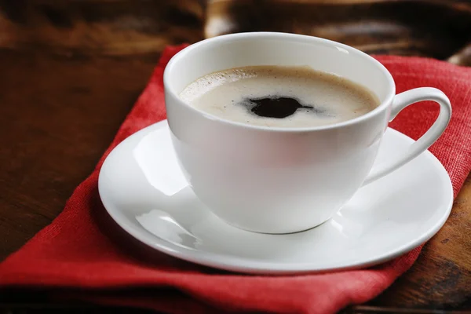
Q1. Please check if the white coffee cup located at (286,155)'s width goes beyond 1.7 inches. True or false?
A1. True

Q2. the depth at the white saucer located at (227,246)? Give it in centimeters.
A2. It's 39.0 centimeters away.

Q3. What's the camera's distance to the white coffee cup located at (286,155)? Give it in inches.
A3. 14.5 inches or so.

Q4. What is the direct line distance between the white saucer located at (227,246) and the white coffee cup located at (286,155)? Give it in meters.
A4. The distance is about 0.049 meters.

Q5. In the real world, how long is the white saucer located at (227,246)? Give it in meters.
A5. around 0.143 meters

